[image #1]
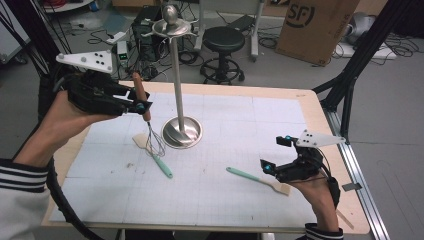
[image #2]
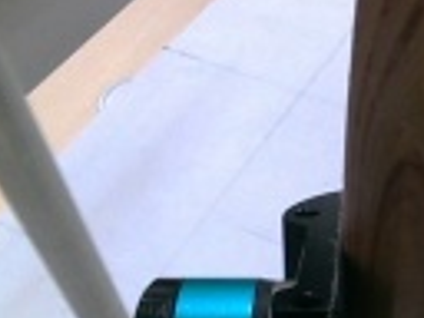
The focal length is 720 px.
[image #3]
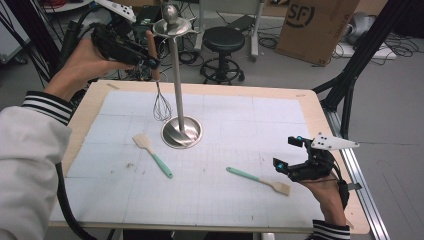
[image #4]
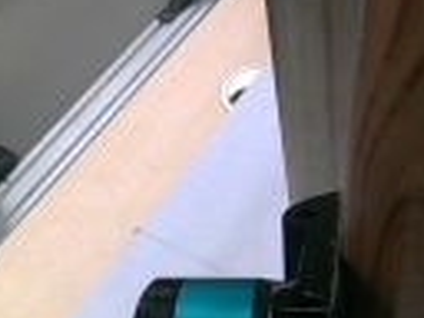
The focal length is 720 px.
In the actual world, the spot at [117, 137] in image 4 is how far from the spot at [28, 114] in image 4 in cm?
I get 92.4 cm.
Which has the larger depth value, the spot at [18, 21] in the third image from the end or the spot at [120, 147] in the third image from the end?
I think the spot at [18, 21] in the third image from the end.
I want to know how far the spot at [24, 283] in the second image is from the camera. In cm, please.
48.8 cm from the camera.
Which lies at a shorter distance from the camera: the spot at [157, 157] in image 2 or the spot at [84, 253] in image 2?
Closer: the spot at [84, 253] in image 2
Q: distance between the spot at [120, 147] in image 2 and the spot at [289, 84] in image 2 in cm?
Somewhere around 13.8 cm.
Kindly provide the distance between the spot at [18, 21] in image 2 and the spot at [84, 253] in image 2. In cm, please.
Best guess: 159.1 cm.
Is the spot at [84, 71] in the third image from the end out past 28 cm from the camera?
Yep.
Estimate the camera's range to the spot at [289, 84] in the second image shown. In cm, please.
Roughly 57.5 cm from the viewpoint.
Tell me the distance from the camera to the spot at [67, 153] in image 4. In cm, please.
Approximately 136.6 cm.
